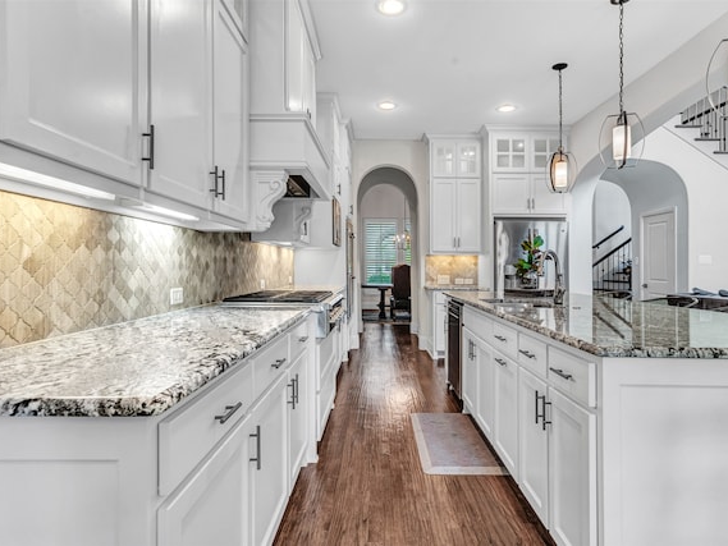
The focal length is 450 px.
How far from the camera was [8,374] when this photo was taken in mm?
969

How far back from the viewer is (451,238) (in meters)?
5.96

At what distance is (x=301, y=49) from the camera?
277 centimetres

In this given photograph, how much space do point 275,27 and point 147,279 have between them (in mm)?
1592

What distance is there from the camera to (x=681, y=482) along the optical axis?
1.36m

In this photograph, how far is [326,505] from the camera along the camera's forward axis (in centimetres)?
220

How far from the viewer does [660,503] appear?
1.37 metres

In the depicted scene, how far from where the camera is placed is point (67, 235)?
59.4 inches

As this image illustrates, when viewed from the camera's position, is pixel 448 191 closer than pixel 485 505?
No

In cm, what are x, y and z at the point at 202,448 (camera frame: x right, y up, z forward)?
(-37, -40, 103)

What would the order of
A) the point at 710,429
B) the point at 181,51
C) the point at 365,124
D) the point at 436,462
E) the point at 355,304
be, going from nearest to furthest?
the point at 710,429 < the point at 181,51 < the point at 436,462 < the point at 365,124 < the point at 355,304

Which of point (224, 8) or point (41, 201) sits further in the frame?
point (224, 8)

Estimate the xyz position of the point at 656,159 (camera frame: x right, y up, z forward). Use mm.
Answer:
(4112, 1597, 6243)

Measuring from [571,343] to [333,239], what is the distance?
129 inches

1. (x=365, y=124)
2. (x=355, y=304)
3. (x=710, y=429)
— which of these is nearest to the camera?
(x=710, y=429)

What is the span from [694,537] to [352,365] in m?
4.10

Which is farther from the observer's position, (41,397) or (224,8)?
(224,8)

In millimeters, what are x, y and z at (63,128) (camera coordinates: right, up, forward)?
(-655, 315, 995)

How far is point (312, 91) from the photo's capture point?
10.8 feet

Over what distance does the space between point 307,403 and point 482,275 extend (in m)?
4.05

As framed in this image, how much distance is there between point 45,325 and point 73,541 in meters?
0.80

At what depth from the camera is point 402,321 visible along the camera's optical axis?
9.30 metres

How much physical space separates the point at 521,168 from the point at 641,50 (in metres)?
2.10
